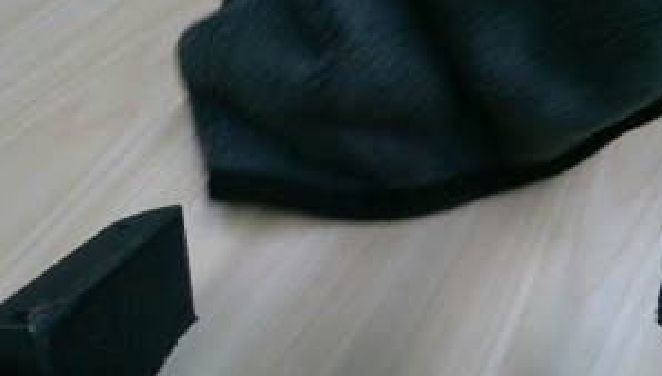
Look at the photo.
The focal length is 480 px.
Of the spot at pixel 365,290 and the spot at pixel 65,107, the one sitting further away is the spot at pixel 65,107.
The distance from the camera to the spot at pixel 385,259 is 147 millimeters.
Measured from the camera, the spot at pixel 463,199 is 155 millimeters away.
